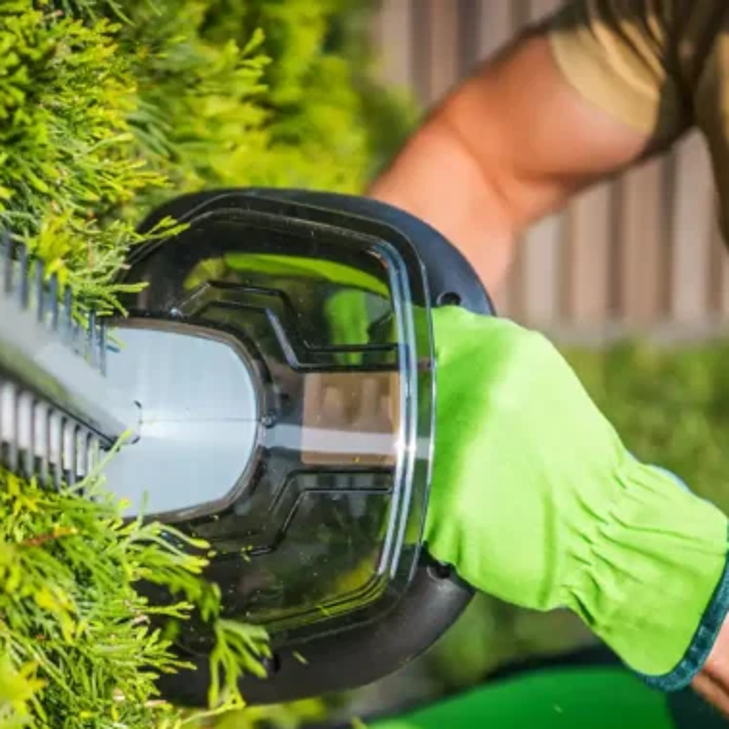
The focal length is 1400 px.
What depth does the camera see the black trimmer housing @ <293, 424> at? 52.9 cm
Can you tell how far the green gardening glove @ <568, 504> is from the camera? 54.2 cm
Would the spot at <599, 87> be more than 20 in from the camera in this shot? Yes
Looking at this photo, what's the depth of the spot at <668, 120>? 75.5 cm
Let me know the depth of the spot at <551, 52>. 76.4 cm
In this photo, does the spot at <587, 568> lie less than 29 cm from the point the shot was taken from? No
